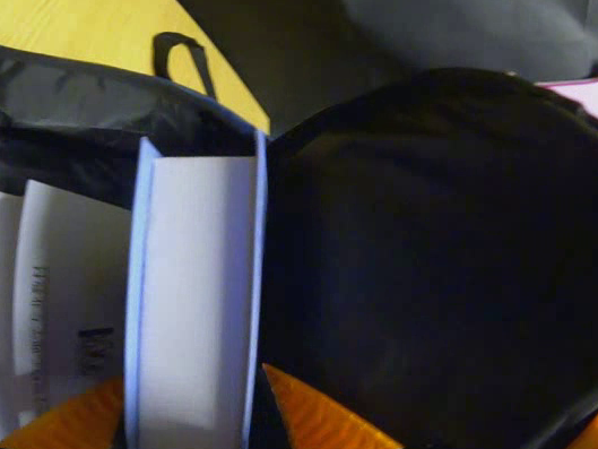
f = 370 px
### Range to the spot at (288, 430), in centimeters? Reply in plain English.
Depth: 8.9 centimetres.

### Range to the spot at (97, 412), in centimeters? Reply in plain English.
Depth: 8.4 centimetres.

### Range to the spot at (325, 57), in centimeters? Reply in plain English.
Depth: 42.2 centimetres.

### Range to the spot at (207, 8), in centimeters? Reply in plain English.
Depth: 34.6 centimetres.

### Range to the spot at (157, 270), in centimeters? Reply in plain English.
Depth: 9.5 centimetres.

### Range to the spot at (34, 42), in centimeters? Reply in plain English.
Depth: 15.8 centimetres.

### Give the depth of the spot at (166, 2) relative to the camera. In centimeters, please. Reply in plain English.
Estimated at 31.0 centimetres.

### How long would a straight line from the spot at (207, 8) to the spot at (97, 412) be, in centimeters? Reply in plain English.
Close to 44.7 centimetres.

